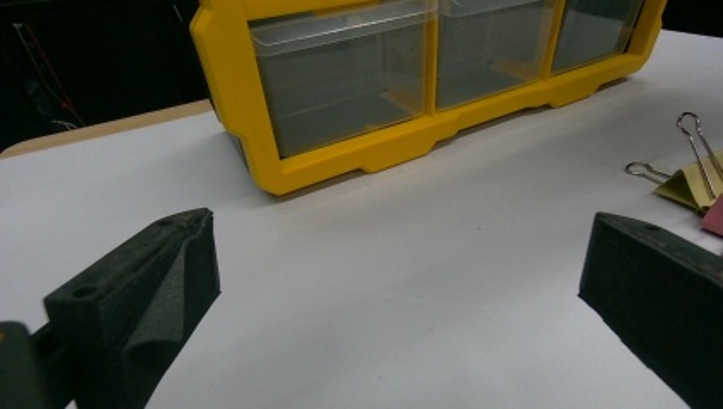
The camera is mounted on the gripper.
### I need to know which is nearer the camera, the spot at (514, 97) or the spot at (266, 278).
The spot at (266, 278).

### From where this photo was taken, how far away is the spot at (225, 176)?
0.272 meters.

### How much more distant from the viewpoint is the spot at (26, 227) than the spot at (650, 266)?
0.168 meters.

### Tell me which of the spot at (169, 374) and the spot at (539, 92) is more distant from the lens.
The spot at (539, 92).

